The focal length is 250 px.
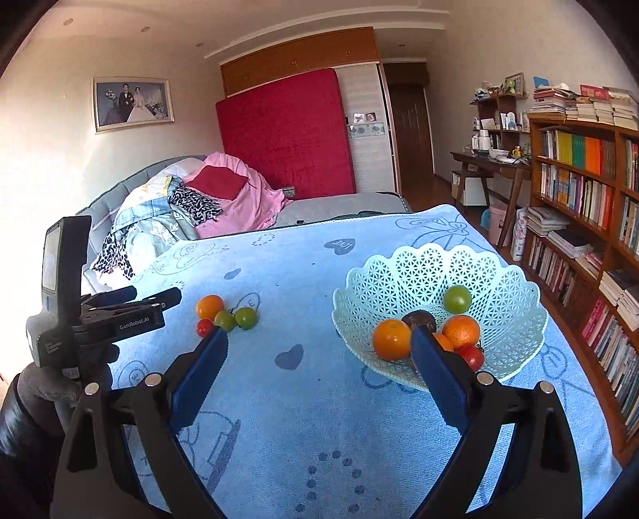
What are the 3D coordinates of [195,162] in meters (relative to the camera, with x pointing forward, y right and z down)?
(2.120, -1.216, -1.000)

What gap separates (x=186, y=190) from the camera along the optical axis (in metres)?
1.48

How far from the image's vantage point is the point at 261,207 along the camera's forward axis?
6.470 ft

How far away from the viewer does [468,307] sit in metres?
0.23

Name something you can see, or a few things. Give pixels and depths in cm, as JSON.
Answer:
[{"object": "lattice basket", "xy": [399, 276], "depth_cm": 30.0}]

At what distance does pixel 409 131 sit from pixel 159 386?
228.37 inches

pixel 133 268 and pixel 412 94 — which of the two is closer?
pixel 133 268

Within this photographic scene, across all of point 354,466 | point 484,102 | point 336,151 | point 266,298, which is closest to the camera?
point 354,466

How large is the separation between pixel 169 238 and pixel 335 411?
1146 mm

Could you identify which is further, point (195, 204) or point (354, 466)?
point (195, 204)

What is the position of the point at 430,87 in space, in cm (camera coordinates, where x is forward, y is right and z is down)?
(363.2, 228.8, -351.0)

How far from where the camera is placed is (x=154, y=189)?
130.5cm

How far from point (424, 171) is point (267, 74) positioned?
152.18 inches

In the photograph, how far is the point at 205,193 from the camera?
168.4 centimetres

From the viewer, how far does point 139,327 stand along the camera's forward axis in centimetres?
15.6

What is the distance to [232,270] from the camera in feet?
1.53

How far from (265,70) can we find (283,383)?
3978 mm

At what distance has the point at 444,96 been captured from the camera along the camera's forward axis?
3067 millimetres
